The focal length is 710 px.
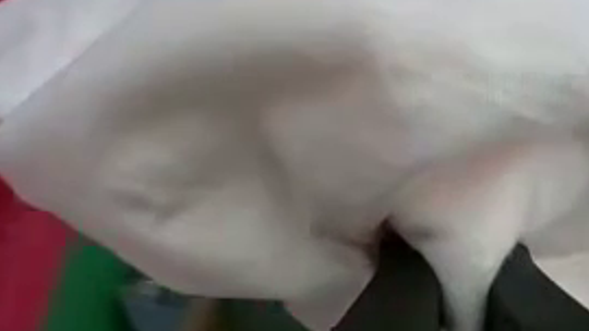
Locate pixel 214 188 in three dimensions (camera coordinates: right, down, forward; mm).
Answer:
(-12, 4, 116)

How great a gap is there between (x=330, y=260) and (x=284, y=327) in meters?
0.295

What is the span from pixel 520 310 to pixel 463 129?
0.028 metres

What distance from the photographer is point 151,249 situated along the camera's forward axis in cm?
12.1

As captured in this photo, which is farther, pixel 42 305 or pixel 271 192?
pixel 42 305

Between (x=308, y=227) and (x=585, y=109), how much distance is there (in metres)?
0.046

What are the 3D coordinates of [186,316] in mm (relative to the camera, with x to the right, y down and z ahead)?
(-63, 91, 434)

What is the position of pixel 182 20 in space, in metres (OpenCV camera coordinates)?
(-0.016, -0.021, 0.105)

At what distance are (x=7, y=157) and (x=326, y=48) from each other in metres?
0.057

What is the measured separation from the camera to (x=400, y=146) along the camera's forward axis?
0.099 meters

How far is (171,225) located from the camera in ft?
0.392

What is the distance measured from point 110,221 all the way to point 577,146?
76 mm

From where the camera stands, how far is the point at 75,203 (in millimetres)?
122

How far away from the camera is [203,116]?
0.110m

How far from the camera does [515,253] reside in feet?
0.321

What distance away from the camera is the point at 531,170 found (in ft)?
0.335

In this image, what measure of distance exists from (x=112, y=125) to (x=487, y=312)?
63 mm

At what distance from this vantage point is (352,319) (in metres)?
0.079

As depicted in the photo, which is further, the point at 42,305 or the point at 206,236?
the point at 42,305

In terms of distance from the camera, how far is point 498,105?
0.096 meters
